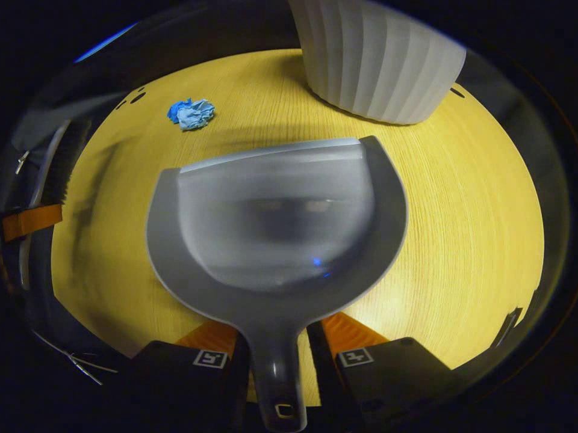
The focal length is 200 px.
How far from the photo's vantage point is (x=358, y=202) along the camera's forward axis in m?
0.150

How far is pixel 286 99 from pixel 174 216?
0.669 ft

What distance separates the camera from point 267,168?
0.538 feet

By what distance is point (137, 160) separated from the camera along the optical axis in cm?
20.1

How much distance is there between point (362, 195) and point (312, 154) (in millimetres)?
59

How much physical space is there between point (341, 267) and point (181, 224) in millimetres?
142

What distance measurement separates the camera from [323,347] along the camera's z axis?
0.076 meters

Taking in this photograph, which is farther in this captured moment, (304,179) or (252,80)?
(252,80)

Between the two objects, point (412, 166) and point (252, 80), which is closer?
point (412, 166)

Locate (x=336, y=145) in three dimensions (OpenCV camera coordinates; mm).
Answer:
(44, -73, 160)

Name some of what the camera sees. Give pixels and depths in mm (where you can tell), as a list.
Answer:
- white ribbed garbage bin [380, 59]
- crumpled blue wad [191, 113]: 179 mm
- grey dustpan [276, 222]: 151 mm

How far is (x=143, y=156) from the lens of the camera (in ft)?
0.660

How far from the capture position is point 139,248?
161 millimetres

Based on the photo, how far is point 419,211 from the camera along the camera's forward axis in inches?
5.77

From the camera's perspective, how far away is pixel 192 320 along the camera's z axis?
0.439 ft

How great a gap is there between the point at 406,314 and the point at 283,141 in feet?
0.706

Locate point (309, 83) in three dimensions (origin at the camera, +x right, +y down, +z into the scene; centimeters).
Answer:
(3.0, -19.5, 19.1)
